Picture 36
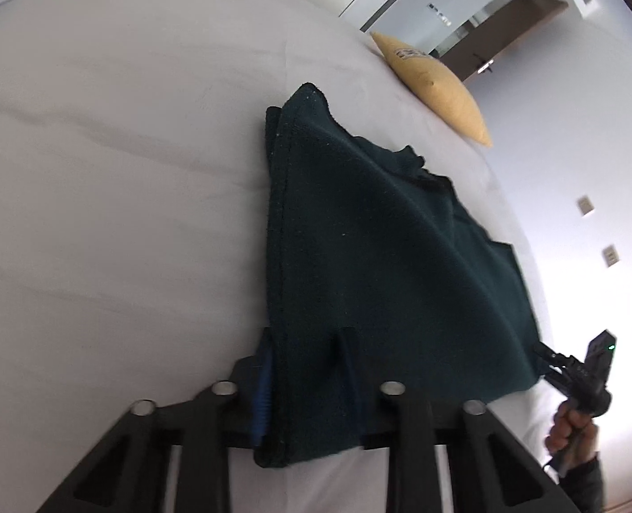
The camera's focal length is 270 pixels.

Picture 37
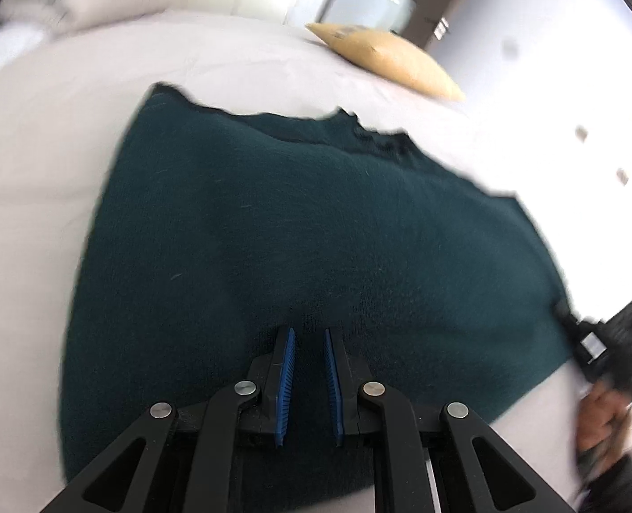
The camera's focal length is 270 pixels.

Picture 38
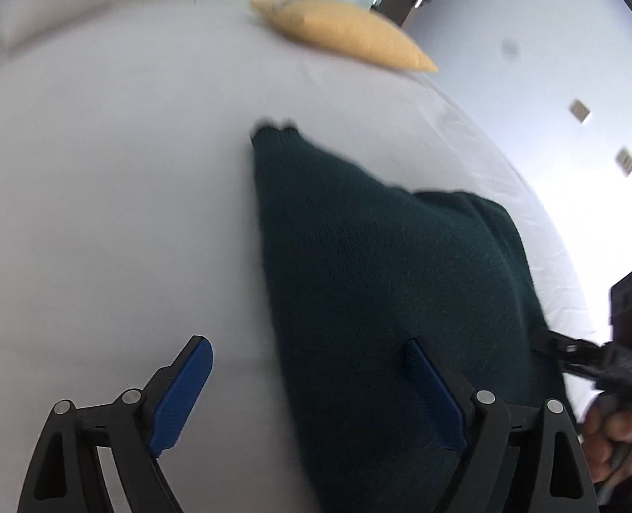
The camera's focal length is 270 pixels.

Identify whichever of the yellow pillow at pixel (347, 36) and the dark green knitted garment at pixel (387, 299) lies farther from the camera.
the yellow pillow
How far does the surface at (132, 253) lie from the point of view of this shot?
About 136 mm.
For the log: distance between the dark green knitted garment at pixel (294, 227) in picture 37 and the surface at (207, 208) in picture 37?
~46 mm
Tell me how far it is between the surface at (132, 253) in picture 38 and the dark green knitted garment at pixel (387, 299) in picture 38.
Roughly 142 mm in a straight line.
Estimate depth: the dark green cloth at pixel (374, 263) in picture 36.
It's 167 mm away.
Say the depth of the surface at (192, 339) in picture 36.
107 mm from the camera.
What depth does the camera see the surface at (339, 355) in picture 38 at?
It's about 116 mm away.
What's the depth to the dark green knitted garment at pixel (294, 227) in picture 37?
The dark green knitted garment at pixel (294, 227) in picture 37 sits about 142 mm away.
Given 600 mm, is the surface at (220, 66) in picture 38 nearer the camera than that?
yes
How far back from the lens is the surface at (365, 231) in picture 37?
I'd estimate 161 mm.
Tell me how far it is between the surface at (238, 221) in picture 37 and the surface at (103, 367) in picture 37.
Around 94 mm.
